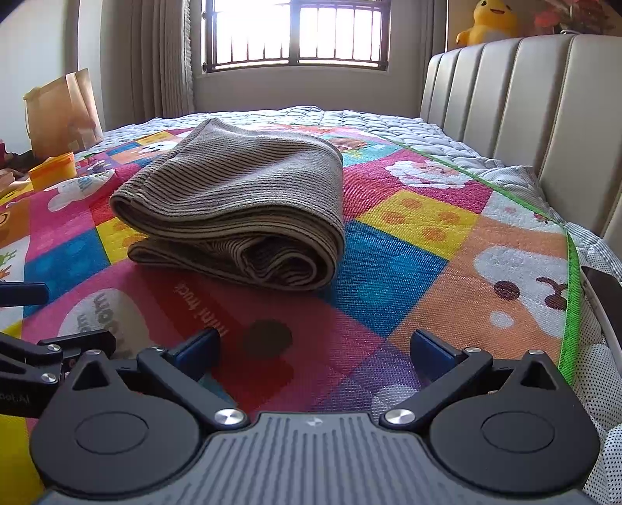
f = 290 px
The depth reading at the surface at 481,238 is 0.23 m.
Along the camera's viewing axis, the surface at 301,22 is 1.65 m out.
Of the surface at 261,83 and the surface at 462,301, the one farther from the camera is the surface at 261,83.
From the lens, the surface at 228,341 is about 0.15 m away.
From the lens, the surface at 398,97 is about 1.80 m away.
